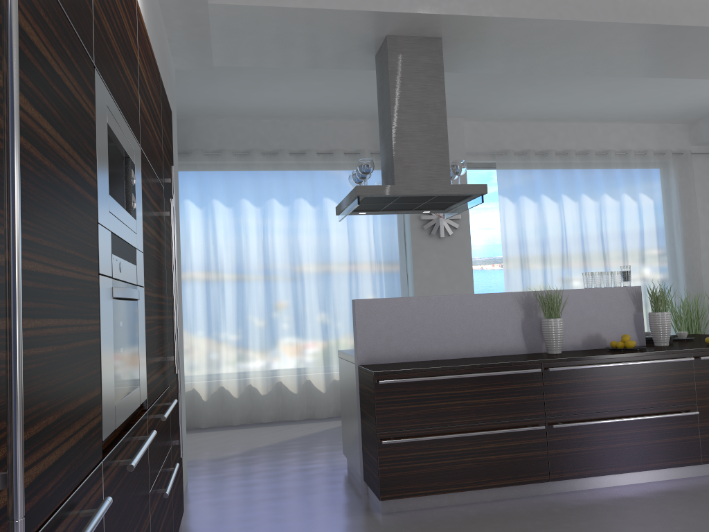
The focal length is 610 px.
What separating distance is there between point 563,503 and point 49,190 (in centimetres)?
354

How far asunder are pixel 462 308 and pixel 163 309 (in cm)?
218

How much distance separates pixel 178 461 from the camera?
3415mm

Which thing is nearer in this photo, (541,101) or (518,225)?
(541,101)

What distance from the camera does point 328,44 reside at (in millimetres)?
4561

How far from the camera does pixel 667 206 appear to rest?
809 cm

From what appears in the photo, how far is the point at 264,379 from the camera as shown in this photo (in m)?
6.89

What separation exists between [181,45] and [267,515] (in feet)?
10.8

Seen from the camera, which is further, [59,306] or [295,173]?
[295,173]

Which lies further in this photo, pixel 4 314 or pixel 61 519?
pixel 61 519

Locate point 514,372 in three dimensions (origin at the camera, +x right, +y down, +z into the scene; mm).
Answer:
(996, 661, 3817)

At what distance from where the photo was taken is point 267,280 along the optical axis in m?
7.00

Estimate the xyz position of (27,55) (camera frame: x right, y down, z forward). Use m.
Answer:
(-0.56, -0.36, 1.05)

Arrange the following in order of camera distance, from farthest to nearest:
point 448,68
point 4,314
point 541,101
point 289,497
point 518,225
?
point 518,225, point 541,101, point 448,68, point 289,497, point 4,314

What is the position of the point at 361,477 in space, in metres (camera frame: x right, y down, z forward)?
(0.05, 1.43, 4.16)

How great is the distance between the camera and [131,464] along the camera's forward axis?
1.67 meters

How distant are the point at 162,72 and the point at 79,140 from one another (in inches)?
108

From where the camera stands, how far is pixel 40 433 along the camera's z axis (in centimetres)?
105

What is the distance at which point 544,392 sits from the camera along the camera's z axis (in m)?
3.90

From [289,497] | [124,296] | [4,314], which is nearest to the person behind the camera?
[4,314]

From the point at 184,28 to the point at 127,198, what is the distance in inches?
100

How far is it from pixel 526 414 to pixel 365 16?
282 cm

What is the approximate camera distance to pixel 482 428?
12.5 feet
